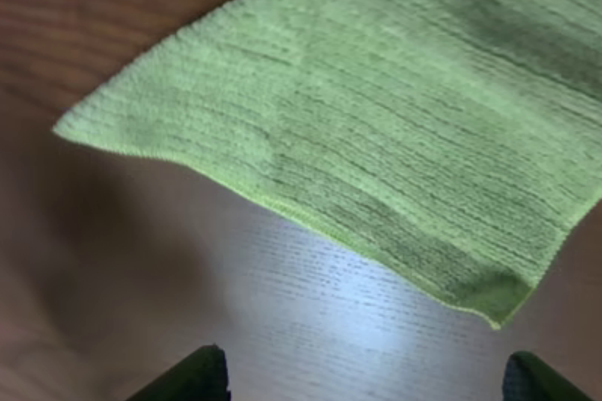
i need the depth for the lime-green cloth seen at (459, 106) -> 23.3 centimeters
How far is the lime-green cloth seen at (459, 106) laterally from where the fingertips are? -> right by 4.4 centimeters
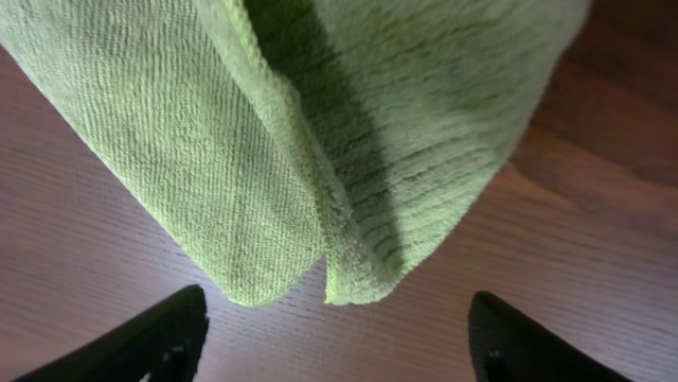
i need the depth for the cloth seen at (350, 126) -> 12.6 centimeters
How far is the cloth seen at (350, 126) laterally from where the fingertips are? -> right by 0.5 centimeters
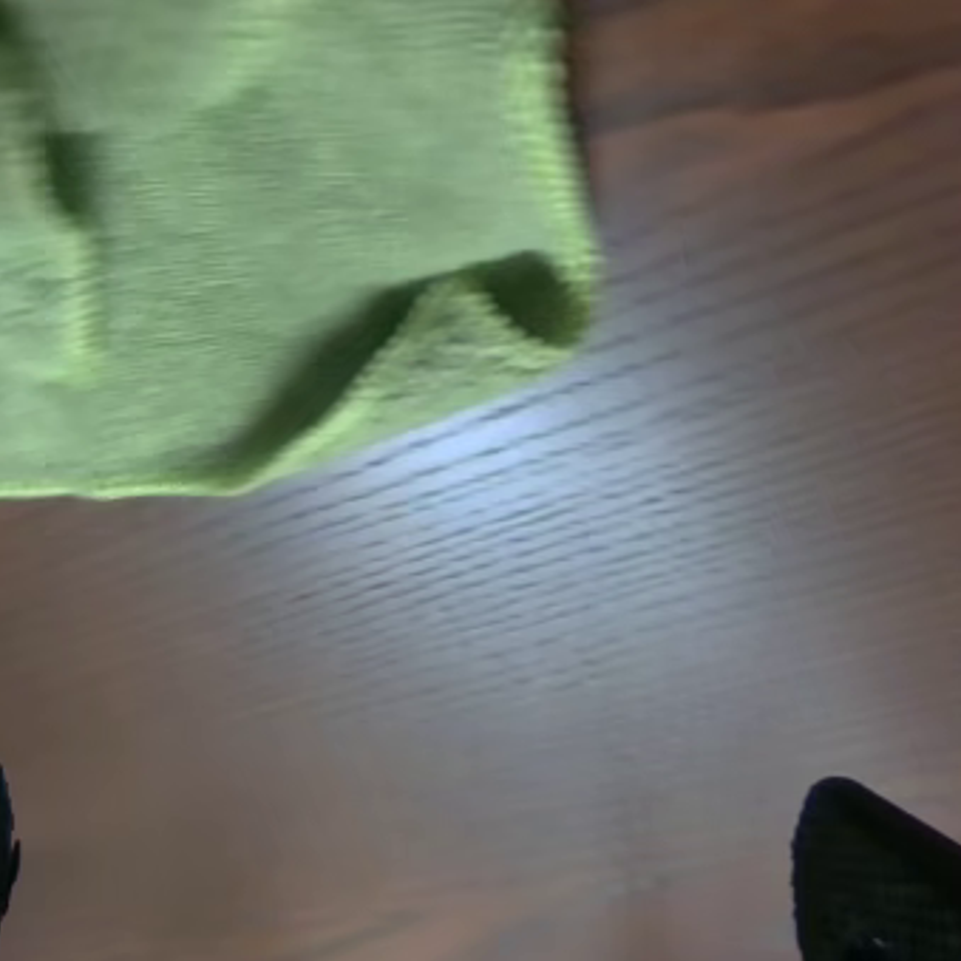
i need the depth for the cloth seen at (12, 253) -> 12.7 centimeters
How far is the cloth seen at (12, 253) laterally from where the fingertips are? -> left by 5.4 centimeters
